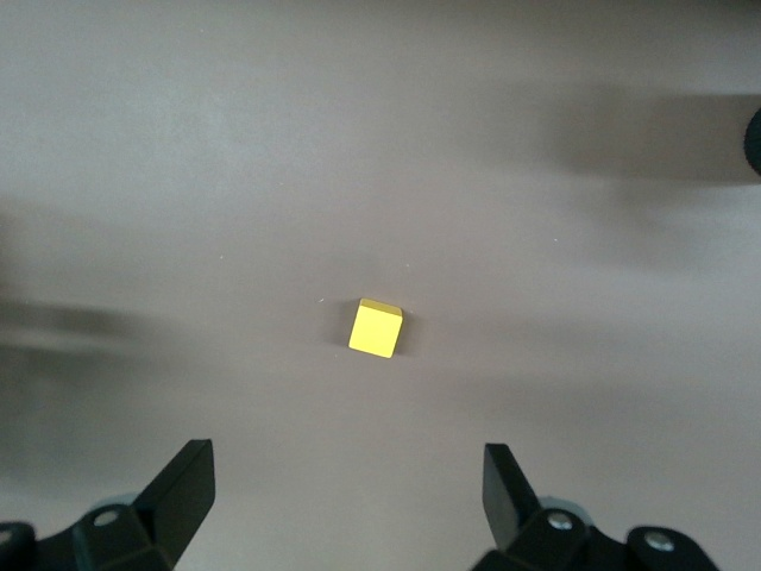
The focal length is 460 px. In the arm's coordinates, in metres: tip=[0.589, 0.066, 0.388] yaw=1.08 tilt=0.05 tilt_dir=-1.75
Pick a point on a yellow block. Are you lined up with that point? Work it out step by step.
Yellow block: at (378, 320)
Spot straight below the gripper: (387, 293)
Gap right in the picture ≈ -0.008 m
Gap up in the picture ≈ -0.023 m
Picture right, in the arm's axes = (cos(yaw), sin(yaw)) = (cos(1.08), sin(1.08)) = (0.471, 0.882)
Picture up, in the arm's axes = (-sin(yaw), cos(yaw)) = (-0.882, 0.471)
Move = gap right × picture right + gap up × picture up = -0.008 × (0.471, 0.882) + (-0.023) × (-0.882, 0.471) = (0.017, -0.018) m
Goal = tip + move = (0.589, 0.066) + (0.017, -0.018) = (0.606, 0.048) m
Distance to move = √(0.017² + (-0.018)²) = 0.025 m
Lined up (within 0.02 m)? 0.025 ≥ 0.02, so no
